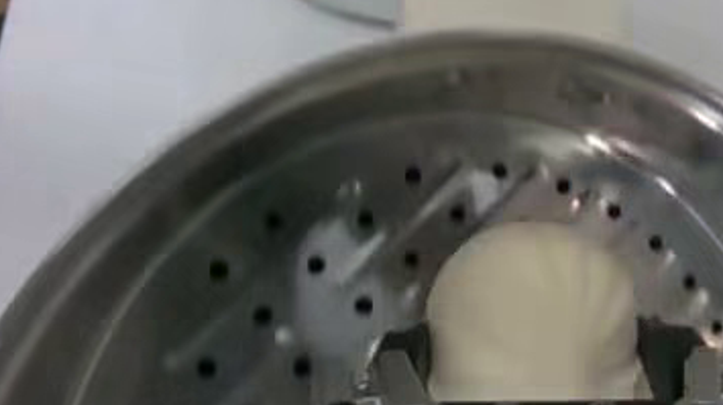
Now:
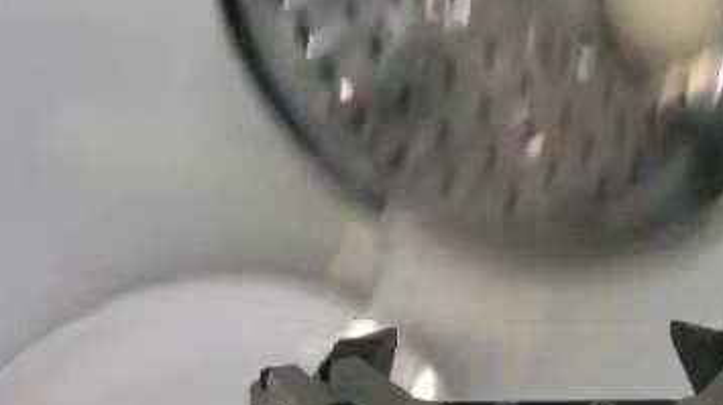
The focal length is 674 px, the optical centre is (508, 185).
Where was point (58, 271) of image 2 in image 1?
out of view
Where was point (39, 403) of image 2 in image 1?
out of view
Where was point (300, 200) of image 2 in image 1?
out of view
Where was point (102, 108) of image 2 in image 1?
out of view
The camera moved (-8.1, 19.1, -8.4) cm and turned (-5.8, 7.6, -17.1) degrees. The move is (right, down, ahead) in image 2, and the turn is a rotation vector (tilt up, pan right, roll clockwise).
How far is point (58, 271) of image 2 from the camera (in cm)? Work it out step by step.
Match in image 1: out of view, so can't triangulate
Estimated depth ~ 38.0 cm
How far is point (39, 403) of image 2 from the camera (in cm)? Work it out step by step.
Match in image 1: out of view, so can't triangulate
Estimated depth ~ 37.1 cm
